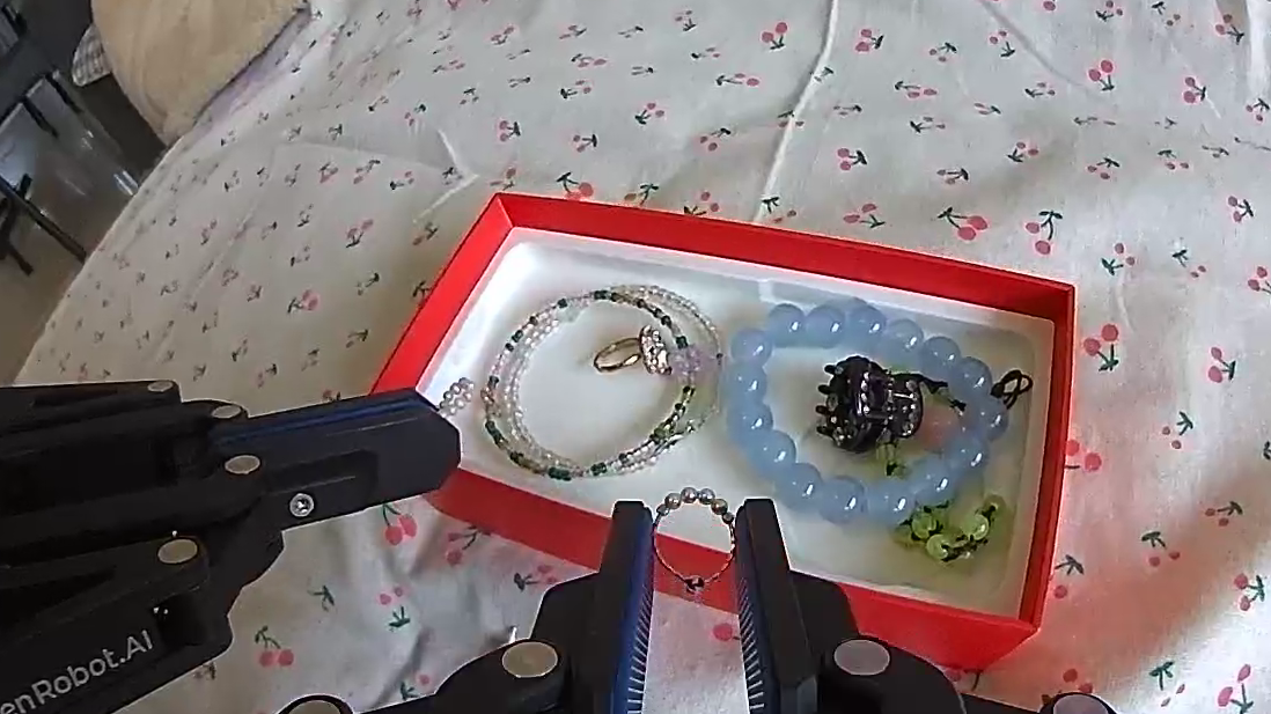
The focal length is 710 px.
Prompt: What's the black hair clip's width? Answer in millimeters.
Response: About 27 mm

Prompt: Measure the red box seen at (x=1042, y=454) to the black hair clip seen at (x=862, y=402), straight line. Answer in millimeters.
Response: About 47 mm

